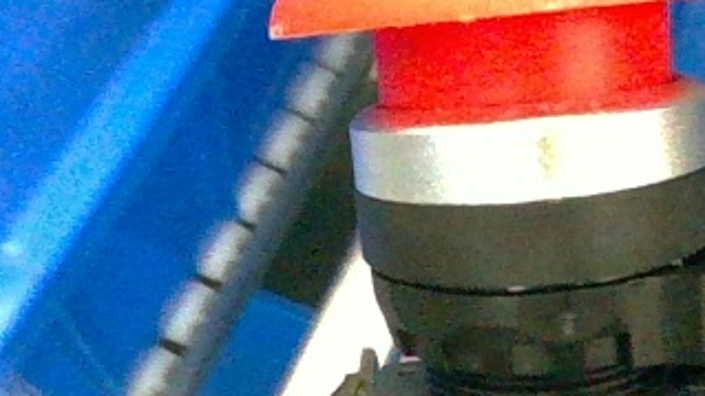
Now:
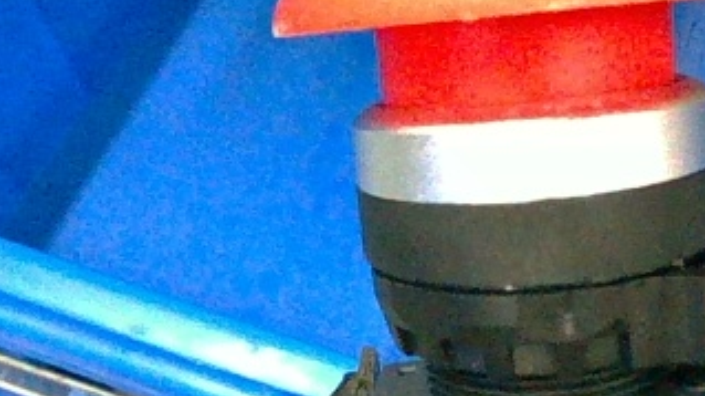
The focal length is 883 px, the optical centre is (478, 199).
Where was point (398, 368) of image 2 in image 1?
on the gripper
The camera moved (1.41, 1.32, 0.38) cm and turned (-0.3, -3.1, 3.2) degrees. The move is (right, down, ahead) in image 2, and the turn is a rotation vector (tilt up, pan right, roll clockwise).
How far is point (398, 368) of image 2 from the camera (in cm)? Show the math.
Same point in image 1: it moves with the camera, so can't triangulate
Depth ≈ 9.1 cm
